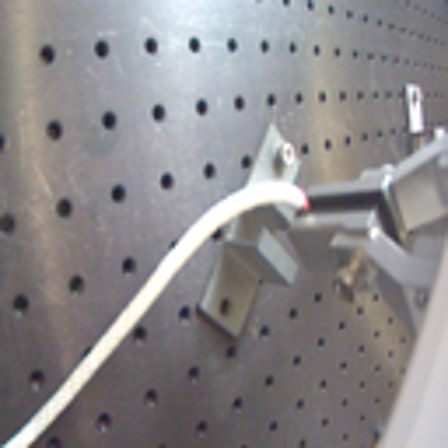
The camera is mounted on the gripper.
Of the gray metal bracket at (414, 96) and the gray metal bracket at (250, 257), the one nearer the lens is the gray metal bracket at (250, 257).
